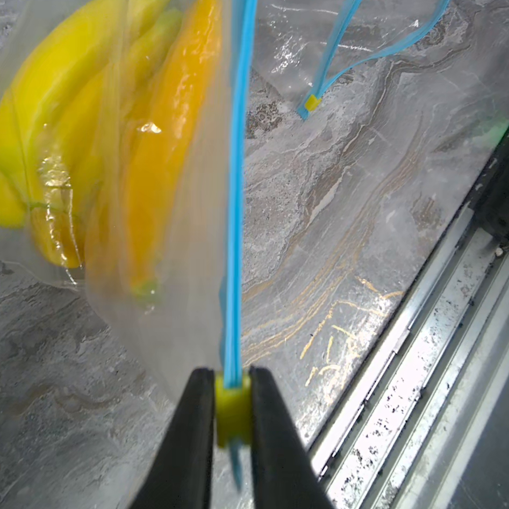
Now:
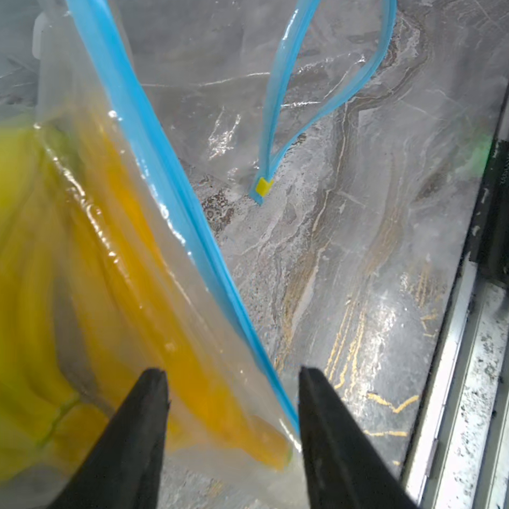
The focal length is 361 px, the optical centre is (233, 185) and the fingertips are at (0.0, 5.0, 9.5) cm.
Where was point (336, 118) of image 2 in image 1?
[381, 73]
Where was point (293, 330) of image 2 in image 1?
[311, 218]
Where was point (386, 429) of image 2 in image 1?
[371, 308]
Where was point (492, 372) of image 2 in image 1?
[466, 292]
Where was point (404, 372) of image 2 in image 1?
[394, 272]
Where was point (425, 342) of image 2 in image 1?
[417, 256]
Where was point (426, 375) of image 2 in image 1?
[412, 279]
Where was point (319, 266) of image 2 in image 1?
[343, 178]
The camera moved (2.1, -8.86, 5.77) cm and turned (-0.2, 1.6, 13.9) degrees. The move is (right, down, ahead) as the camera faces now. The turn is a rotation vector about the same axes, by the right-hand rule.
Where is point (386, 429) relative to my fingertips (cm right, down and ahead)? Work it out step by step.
Match in image 1: (371, 308)
Lens distortion: small
With the camera's turn undone = (371, 308) rotated by (0.2, -1.6, -13.9) degrees = (384, 270)
Parallax in y = 270 − 429 = -159 px
Pixels from centre = 270 − 185 = 85 px
Depth = (focal length × move down − pixels from centre × move ahead) ÷ parallax = (361 × (-8.86) − 85 × 5.77) ÷ (-159) = (-3198.46 − 490.45) ÷ (-159) = -3688.91 ÷ (-159) = 23.2 cm
Right of the camera ≈ 9.9 cm
Down from the camera ≈ 14.7 cm
Offset = (right, down, depth) − fingertips = (9.9, 14.7, 23.2) − (0.0, 5.0, 9.5) = (9.9, 9.7, 13.7) cm
Between the fingers? no
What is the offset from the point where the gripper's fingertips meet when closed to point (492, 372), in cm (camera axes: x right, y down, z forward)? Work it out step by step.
Match in image 1: (466, 292)
Lens distortion: small
With the camera's turn undone = (466, 292) rotated by (0.2, -1.6, -13.9) degrees = (470, 232)
Parallax in y = 232 − 372 = -140 px
Pixels from centre = 232 − 185 = 47 px
Depth = (focal length × move down − pixels from centre × move ahead) ÷ parallax = (361 × (-8.86) − 47 × 5.77) ÷ (-140) = (-3198.46 − 271.19) ÷ (-140) = -3469.65 ÷ (-140) = 24.8 cm
Right of the camera ≈ 17.8 cm
Down from the camera ≈ 12.1 cm
Offset = (right, down, depth) − fingertips = (17.8, 12.1, 24.8) − (0.0, 5.0, 9.5) = (17.8, 7.1, 15.3) cm
Between the fingers? no
